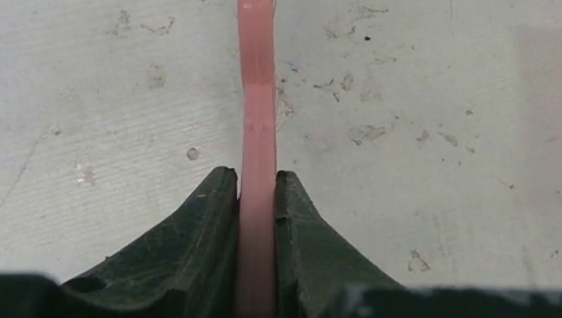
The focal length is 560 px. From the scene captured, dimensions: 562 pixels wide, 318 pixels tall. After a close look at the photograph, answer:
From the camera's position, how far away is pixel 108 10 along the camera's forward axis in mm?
321

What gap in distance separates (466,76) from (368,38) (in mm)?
65

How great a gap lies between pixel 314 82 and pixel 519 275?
0.539ft

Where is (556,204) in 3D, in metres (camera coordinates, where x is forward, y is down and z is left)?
(0.337, 0.027, -0.164)

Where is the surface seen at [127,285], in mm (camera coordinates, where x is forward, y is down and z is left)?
(76, 17, 20)

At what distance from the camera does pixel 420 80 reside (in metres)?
0.336

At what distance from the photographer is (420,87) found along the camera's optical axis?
33.6 centimetres

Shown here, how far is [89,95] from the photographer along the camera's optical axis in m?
0.316

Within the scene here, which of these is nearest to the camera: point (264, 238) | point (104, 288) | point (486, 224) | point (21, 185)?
point (104, 288)

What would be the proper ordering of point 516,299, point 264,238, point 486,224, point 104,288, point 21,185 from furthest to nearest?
point 486,224
point 21,185
point 264,238
point 104,288
point 516,299

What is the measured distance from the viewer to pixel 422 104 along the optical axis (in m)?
0.335

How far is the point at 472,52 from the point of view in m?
0.341

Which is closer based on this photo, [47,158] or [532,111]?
[47,158]

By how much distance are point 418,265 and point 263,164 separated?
220 millimetres

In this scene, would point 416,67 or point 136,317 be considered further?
point 416,67

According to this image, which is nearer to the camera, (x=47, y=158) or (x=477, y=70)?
(x=47, y=158)

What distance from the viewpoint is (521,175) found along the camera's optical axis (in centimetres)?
33.7

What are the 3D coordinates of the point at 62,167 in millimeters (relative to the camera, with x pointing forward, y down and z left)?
(311, 4, 121)

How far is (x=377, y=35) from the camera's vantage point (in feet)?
1.102

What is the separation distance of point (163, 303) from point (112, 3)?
0.292 metres

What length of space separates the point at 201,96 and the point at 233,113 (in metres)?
0.021

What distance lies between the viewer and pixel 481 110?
33.8cm

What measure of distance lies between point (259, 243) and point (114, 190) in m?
0.215
